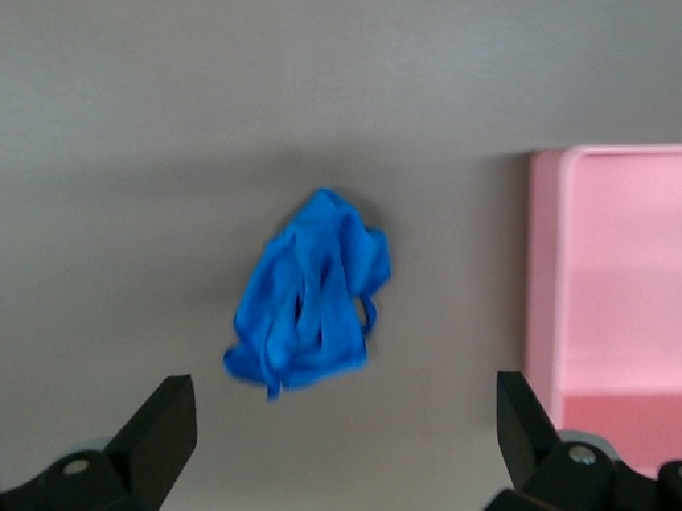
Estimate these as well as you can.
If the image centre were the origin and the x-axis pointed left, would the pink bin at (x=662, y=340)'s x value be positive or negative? Negative.
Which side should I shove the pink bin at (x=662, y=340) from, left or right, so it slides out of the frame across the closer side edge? Left.
